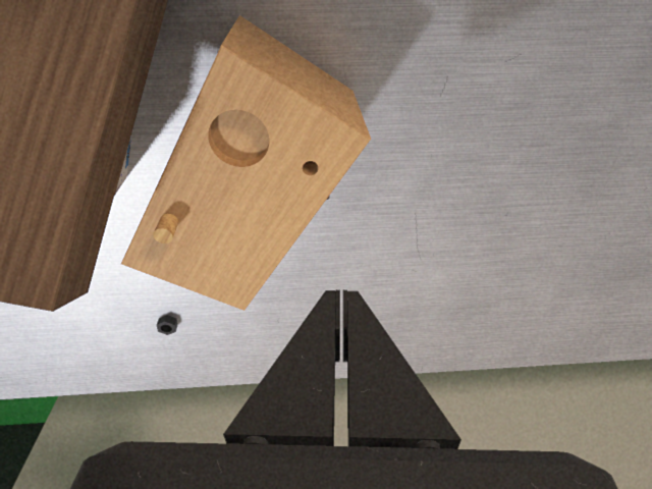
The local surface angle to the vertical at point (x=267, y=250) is 90 degrees.
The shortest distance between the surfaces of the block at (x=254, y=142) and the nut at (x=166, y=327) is 9.0cm.
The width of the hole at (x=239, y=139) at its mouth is 2.3cm.
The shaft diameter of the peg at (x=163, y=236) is 0.8cm.
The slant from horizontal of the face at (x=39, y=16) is 36 degrees.
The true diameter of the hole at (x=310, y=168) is 0.7cm.
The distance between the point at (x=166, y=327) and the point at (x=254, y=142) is 19.3cm.
